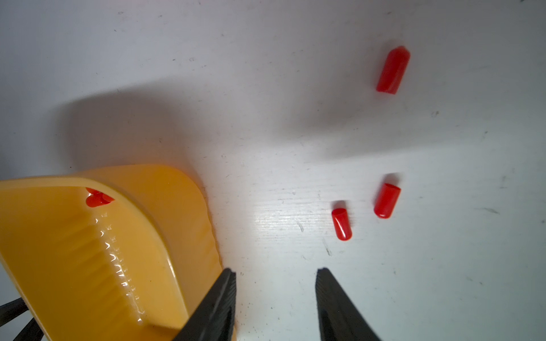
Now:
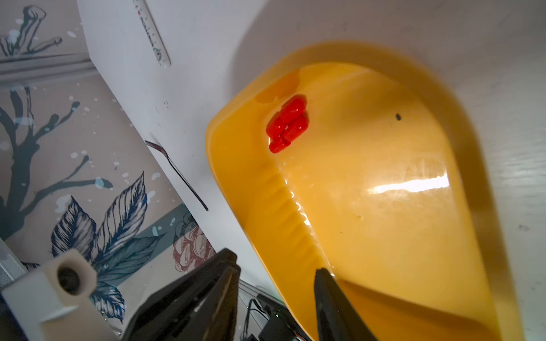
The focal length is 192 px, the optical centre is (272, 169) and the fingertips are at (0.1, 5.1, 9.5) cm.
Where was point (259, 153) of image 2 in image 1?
[71, 205]
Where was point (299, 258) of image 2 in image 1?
[105, 310]
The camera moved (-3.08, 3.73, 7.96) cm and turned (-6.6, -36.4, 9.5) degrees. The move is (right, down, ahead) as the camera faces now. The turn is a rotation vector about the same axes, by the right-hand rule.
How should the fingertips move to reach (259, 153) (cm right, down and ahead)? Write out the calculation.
In image 1: (71, 205)
Lens distortion: small, but non-square pixels can throw off triangulation
Depth ~ 17.8 cm
Right of the camera ~ -1.2 cm
Down from the camera ~ -1.3 cm
From the fingertips = (right, down, depth) - fingertips = (-1.2, -1.3, 17.8) - (0.1, 5.1, 9.5) = (-1.3, -6.4, 8.3) cm
Between the fingers? no
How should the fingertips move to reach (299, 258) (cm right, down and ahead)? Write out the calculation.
In image 1: (105, 310)
Lens distortion: small, but non-square pixels can throw off triangulation
Depth ~ 20.8 cm
Right of the camera ~ 3.0 cm
Down from the camera ~ 9.1 cm
From the fingertips = (right, down, depth) - fingertips = (3.0, 9.1, 20.8) - (0.1, 5.1, 9.5) = (2.9, 4.0, 11.3) cm
Between the fingers? no
